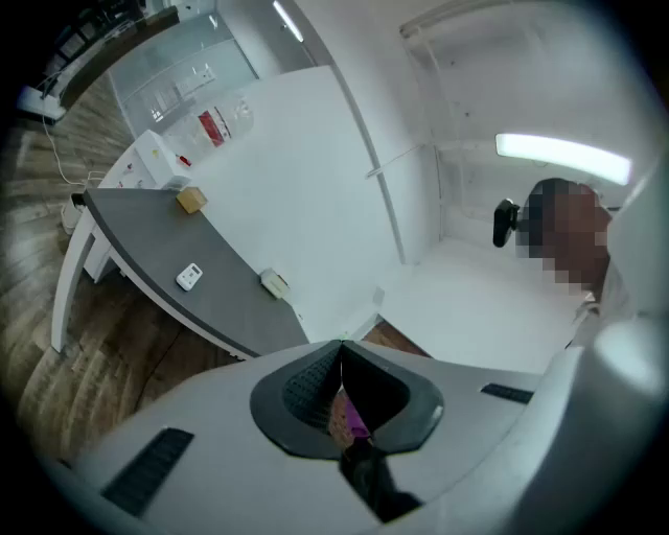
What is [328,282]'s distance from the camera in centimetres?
147.2

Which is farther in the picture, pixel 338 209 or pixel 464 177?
pixel 464 177

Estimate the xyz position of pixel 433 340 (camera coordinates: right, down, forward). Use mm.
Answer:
(1006, 798, 1431)

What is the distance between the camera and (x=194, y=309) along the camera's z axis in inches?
12.45

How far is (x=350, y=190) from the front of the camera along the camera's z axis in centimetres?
124.8

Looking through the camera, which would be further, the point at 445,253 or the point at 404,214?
the point at 445,253

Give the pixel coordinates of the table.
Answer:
(145, 235)

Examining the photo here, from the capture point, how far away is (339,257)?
4.695 ft

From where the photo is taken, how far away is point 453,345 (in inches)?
51.28

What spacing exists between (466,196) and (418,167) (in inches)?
33.42

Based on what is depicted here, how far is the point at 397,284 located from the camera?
2.036 m

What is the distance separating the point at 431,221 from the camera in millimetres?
1941

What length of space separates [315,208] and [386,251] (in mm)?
961

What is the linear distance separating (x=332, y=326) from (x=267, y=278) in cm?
103.3

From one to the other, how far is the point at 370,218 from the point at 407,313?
1173mm

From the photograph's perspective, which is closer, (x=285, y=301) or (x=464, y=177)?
(x=285, y=301)

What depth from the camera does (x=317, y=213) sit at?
1177 millimetres

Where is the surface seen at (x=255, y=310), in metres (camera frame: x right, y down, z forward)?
(-0.377, 0.211, 0.661)

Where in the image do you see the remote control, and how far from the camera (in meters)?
[190, 275], 0.381 meters
